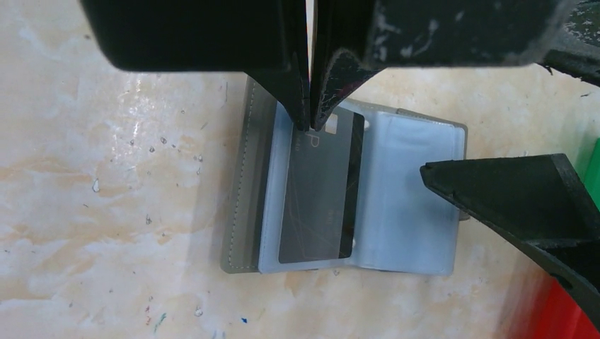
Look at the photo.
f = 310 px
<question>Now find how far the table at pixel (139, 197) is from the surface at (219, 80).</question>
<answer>About 7.6 cm</answer>
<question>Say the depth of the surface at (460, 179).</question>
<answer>About 15.8 cm</answer>
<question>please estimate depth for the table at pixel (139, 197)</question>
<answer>About 15.8 cm</answer>
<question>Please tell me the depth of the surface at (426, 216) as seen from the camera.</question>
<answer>About 18.6 cm</answer>
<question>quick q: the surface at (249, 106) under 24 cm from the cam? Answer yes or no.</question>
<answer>Yes</answer>
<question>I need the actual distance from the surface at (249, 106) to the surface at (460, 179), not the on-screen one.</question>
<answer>About 11.8 cm</answer>
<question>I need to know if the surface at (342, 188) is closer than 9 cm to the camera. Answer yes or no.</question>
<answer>No</answer>
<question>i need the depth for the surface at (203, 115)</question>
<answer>About 16.8 cm</answer>
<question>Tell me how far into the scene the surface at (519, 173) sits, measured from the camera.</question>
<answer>About 15.6 cm</answer>
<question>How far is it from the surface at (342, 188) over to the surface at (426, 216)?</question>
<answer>About 5.7 cm</answer>
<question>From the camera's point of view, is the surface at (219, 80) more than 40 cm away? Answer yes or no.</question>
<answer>No</answer>
